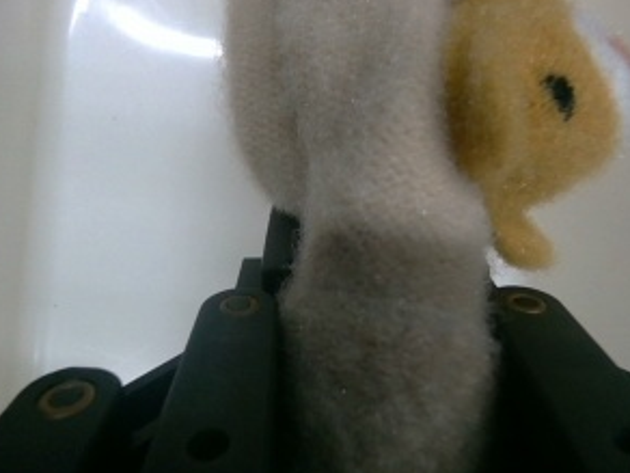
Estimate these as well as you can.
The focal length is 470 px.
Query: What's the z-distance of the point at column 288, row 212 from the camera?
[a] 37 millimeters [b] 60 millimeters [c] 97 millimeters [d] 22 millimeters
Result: c
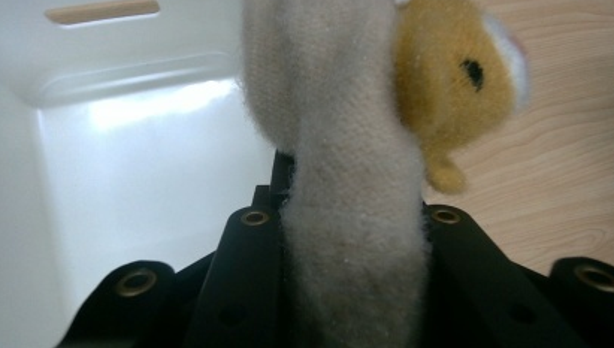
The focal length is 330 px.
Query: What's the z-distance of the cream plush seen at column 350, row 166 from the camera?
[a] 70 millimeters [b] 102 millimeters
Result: a
